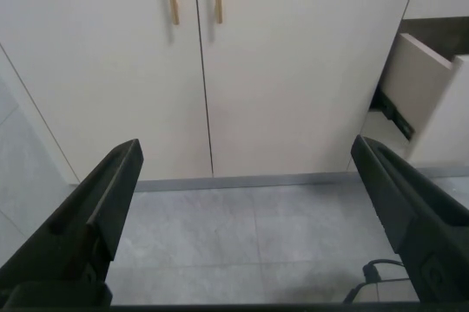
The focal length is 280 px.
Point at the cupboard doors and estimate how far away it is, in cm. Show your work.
Location: (210, 78)
Opposite edges: (206, 87), (374, 87)
Span in pixels = 374 - 206 = 168 px
Actual span ≈ 41.4 cm
Depth = focal length · actual span / span in pixels = 280 · 41.4 / 168 = 69.0 cm
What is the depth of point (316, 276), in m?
0.789
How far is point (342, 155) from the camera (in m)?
0.860
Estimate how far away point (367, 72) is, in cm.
66.2
